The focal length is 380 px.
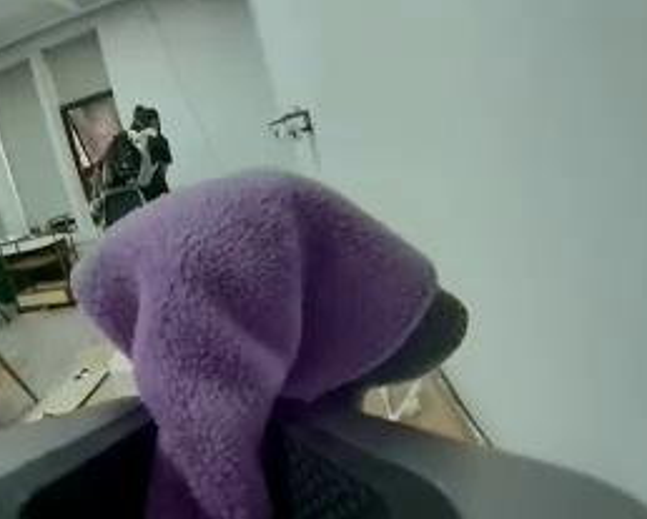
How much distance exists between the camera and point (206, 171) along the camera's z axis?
3470mm

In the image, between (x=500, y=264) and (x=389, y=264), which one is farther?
(x=500, y=264)

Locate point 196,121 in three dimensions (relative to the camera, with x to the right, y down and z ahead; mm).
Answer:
(-1150, -1304, 3287)

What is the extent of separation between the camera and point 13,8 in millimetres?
2216

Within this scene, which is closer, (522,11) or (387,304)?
(387,304)

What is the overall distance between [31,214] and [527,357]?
4546 mm

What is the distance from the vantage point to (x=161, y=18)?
2.897 m

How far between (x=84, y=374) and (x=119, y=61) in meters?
3.416

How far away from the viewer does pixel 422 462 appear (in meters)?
0.071

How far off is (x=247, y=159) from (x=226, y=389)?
359.9 cm

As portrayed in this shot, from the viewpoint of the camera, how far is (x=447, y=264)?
1.809 feet

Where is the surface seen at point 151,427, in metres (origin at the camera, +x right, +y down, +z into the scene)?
(-0.037, 0.040, 0.079)

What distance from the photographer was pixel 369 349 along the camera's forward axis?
0.341ft

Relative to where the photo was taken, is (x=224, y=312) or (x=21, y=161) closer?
(x=224, y=312)

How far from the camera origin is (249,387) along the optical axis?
8.3 cm

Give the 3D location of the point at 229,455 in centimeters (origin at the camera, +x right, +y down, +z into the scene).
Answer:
(-1.9, 4.4, 7.9)

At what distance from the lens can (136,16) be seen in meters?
2.847

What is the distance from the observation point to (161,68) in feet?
10.055

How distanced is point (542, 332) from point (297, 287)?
33.5 centimetres

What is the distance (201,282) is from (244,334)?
15 millimetres

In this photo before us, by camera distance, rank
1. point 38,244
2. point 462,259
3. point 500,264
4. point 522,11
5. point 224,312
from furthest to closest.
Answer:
point 38,244 > point 462,259 > point 500,264 > point 522,11 > point 224,312

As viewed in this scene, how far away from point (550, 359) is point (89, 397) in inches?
29.89

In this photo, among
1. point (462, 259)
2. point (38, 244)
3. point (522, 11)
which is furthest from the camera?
point (38, 244)
